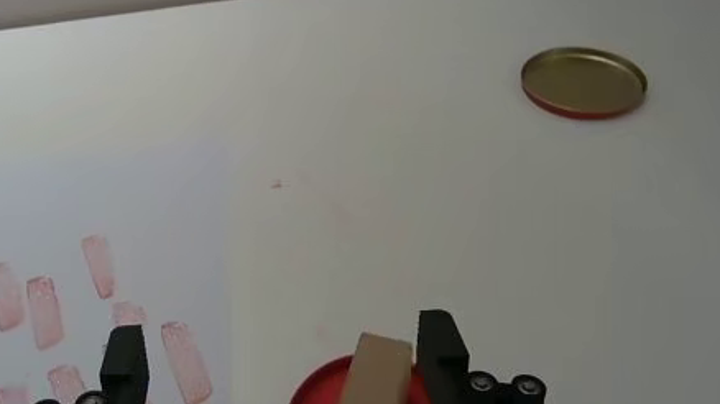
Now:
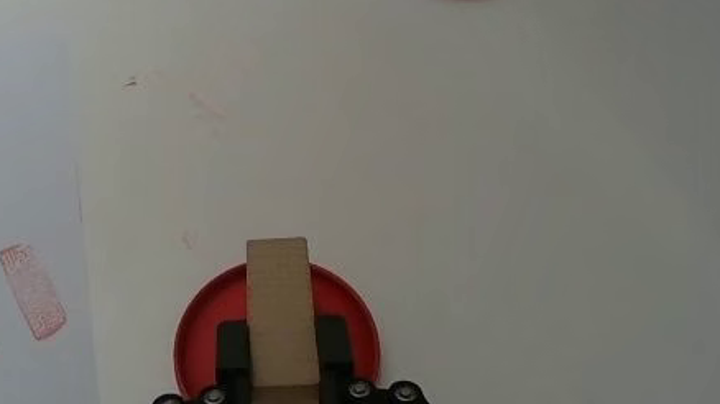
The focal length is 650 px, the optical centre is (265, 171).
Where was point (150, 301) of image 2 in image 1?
[284, 383]
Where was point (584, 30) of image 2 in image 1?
[714, 157]
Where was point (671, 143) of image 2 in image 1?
out of view
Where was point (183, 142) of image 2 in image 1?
[319, 242]
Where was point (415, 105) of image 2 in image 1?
[536, 223]
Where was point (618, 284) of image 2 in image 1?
out of view
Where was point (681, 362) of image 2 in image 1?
out of view
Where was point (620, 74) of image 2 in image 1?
out of view
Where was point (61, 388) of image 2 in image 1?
out of view
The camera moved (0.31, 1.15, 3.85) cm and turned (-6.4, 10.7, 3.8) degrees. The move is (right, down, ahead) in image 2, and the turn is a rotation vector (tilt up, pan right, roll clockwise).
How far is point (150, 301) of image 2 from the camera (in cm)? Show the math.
Match in image 1: (284, 383)
Lens distortion: small
With the camera's turn undone = (284, 383) rotated by (6.4, -10.7, -3.8) degrees = (174, 309)
Shift in x = 174 − 150 = 24 px
Pixels from centre = 174 − 265 = -91 px
Depth = (focal length × move right − pixels from centre × move ahead) ÷ shift = (650 × 0.31 − (-91) × 3.85) ÷ 24 = (201.5 − (-350.35)) ÷ 24 = 551.85 ÷ 24 = 23.0 cm
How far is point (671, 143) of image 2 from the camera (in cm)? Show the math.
Match in image 1: out of view, so can't triangulate
Estimated depth ≈ 26.6 cm
